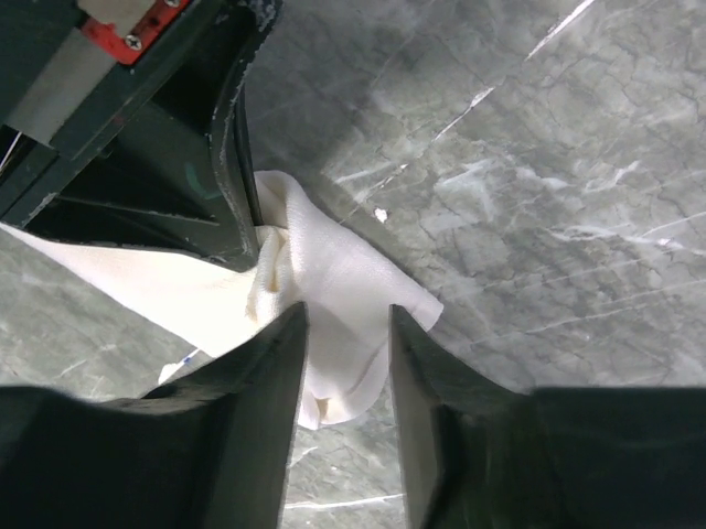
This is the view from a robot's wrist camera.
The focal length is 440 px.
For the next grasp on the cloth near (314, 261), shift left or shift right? Confirmed: left.
